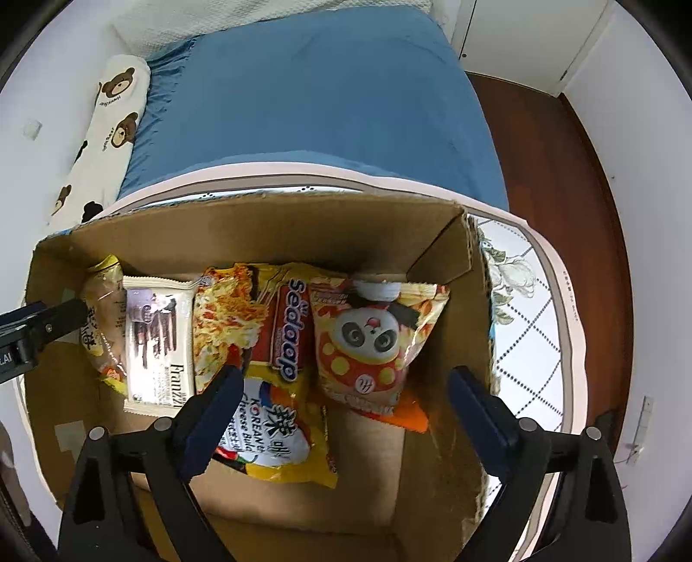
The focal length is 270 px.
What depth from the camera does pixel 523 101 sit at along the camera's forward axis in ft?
3.338

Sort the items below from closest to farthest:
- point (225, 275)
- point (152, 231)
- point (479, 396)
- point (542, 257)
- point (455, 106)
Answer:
point (479, 396), point (152, 231), point (225, 275), point (542, 257), point (455, 106)

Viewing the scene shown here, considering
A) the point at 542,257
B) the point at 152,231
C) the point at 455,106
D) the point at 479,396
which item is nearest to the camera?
the point at 479,396

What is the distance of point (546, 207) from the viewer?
3.133 feet

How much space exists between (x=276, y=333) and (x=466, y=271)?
126 mm

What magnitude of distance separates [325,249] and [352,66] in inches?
34.36

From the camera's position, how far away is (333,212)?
0.128m

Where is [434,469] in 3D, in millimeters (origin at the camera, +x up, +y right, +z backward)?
(-122, 61, -141)

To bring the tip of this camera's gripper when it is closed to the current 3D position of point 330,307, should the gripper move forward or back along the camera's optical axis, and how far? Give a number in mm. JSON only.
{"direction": "forward", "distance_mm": 42}

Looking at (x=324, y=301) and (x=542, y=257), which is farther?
(x=542, y=257)

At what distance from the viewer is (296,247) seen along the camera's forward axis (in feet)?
0.555

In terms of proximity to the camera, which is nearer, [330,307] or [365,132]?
[330,307]

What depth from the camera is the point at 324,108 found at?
65.3cm

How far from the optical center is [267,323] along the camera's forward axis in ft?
0.591

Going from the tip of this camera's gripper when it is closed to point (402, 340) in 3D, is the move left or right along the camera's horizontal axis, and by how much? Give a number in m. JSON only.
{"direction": "right", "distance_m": 0.032}

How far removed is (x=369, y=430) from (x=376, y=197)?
0.182m

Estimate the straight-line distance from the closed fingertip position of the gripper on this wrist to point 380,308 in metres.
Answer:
0.043

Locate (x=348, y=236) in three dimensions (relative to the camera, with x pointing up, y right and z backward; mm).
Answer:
(30, 3, -153)

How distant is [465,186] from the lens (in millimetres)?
598

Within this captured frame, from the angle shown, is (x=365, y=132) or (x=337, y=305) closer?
(x=337, y=305)

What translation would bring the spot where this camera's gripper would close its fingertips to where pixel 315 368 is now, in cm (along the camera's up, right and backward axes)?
(-2.0, -2.1, -5.3)

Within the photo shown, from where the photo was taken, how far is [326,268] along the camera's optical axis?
0.667 ft

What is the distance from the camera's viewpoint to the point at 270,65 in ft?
2.271

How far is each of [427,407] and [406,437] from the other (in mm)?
55

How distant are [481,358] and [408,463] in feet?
0.433

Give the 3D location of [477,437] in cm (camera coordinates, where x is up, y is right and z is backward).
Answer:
(-5.5, 4.9, -7.7)

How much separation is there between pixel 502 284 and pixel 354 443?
0.676ft
